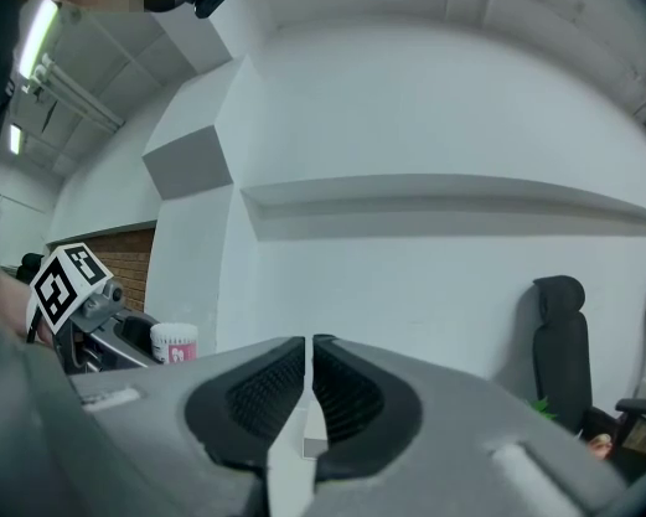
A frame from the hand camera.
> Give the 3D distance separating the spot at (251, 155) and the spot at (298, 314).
about 61 centimeters
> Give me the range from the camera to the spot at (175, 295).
about 54 centimeters
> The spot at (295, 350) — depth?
about 10 centimeters
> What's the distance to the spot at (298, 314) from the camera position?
about 65 centimeters
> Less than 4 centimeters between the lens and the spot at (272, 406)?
no
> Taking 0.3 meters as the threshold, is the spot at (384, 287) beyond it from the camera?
yes
